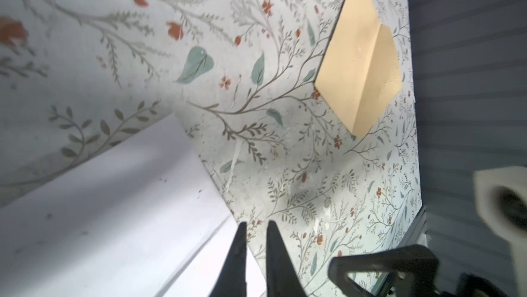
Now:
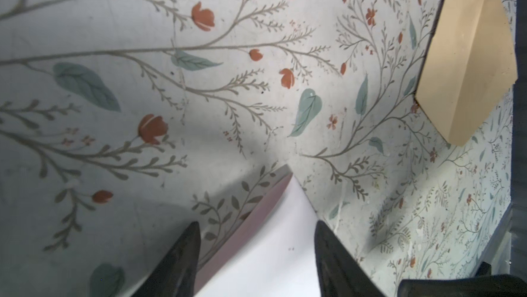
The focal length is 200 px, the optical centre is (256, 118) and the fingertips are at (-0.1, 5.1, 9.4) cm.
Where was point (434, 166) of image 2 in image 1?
[339, 152]
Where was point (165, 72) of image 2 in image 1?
out of view
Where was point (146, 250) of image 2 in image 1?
out of view
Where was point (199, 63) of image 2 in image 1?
out of view
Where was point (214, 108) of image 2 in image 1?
[87, 32]
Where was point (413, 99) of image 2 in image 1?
[313, 87]
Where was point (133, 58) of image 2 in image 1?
out of view
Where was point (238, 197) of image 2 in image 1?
[109, 122]
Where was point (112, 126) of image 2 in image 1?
out of view
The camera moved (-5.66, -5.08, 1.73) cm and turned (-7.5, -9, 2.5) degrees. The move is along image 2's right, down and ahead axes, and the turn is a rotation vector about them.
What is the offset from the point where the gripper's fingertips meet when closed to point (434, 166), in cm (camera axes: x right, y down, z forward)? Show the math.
In image 1: (339, 152)
Lens distortion: small
Corrected for the turn = (339, 152) rotated by (7.5, 9, -2.5) degrees = (378, 123)
Parallax in x = 378 − 434 = -56 px
Pixels from centre = 378 − 256 = 122 px
Depth = (focal length × move right − pixels from centre × move ahead) ÷ parallax = (200 × (-5.66) − 122 × 1.73) ÷ (-56) = (-1132 − 211.06) ÷ (-56) = -1343.06 ÷ (-56) = 24.0 cm
Right of the camera ≈ 21.4 cm
Down from the camera ≈ 5.3 cm
From the fingertips = (right, down, depth) − fingertips = (21.4, 5.3, 24.0) − (-0.1, 5.1, 9.4) = (21.5, 0.2, 14.6) cm
If I closed now, would that point be between the fingertips? no
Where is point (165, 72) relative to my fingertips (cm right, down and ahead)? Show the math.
In image 1: out of view, so can't triangulate
Depth by eye ≈ 8.8 cm
Right of the camera = (x − centre x) × depth ÷ focal length = (165 − 256) × 8.8 ÷ 200 = -4.0 cm
Down from the camera = (y − centre y) × depth ÷ focal length = (72 − 118) × 8.8 ÷ 200 = -2.0 cm
From the fingertips = (right, down, depth) − fingertips = (-4.0, -2.0, 8.8) − (-0.1, 5.1, 9.4) = (-3.9, -7.1, -0.6) cm
If I closed now, would that point be between the fingertips? no
